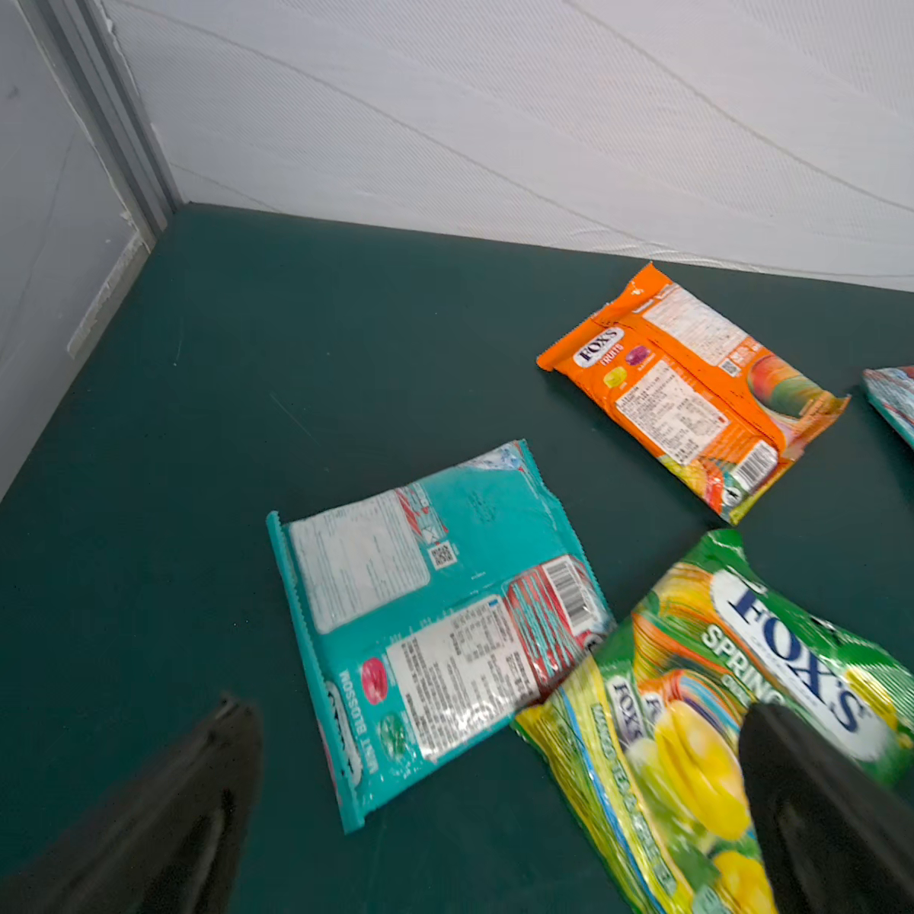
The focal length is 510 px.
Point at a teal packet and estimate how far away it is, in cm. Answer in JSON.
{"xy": [433, 619], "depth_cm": 24.5}
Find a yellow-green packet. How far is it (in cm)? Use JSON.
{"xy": [726, 696], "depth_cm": 23.9}
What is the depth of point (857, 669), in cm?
25.2
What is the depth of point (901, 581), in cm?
30.0
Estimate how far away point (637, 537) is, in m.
0.301
